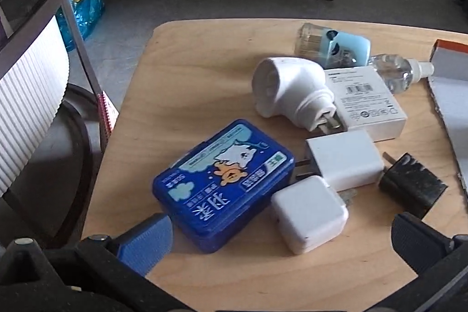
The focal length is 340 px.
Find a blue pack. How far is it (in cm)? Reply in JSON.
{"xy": [224, 181], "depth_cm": 21.1}
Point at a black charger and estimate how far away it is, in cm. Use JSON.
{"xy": [407, 181], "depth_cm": 23.4}
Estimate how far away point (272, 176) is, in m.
0.218
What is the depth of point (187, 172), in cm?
21.4
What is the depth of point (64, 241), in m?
0.545
